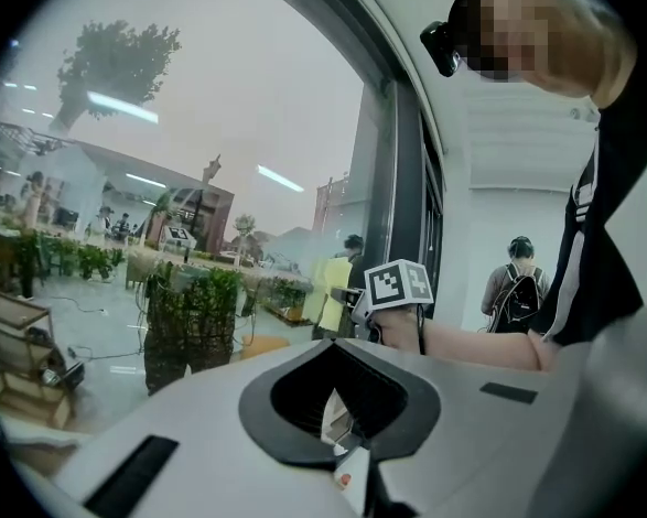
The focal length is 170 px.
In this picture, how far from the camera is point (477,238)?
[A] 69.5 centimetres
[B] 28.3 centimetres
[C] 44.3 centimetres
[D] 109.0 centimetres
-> D
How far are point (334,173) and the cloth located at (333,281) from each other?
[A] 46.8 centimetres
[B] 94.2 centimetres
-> A
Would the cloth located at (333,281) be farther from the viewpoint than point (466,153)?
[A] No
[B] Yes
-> A
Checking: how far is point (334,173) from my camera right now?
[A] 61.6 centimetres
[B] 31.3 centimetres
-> A
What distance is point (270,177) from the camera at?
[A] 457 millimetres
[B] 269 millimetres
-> A
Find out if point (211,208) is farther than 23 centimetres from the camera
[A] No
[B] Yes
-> B
